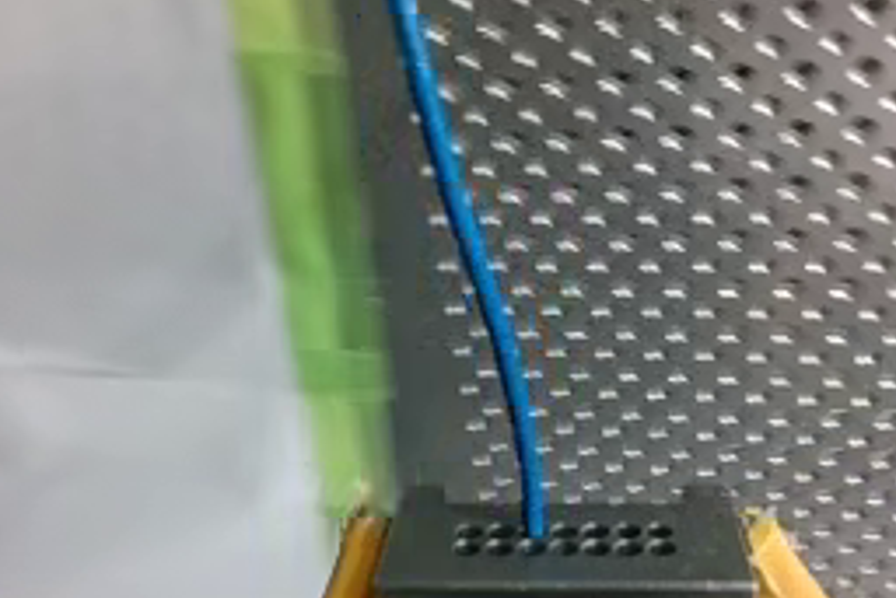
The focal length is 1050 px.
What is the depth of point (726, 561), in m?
0.125
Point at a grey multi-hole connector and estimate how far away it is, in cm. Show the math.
Pixel: (617, 592)
Edge pixels: (376, 575), (750, 575)
Apparent size = 750 − 376 = 374 px
Real size ≈ 4.4 cm
Distance = focal length × real size / apparent size = 1050 × 4.4 / 374 = 12.4 cm
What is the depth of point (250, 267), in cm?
43.6
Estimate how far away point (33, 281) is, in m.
0.476
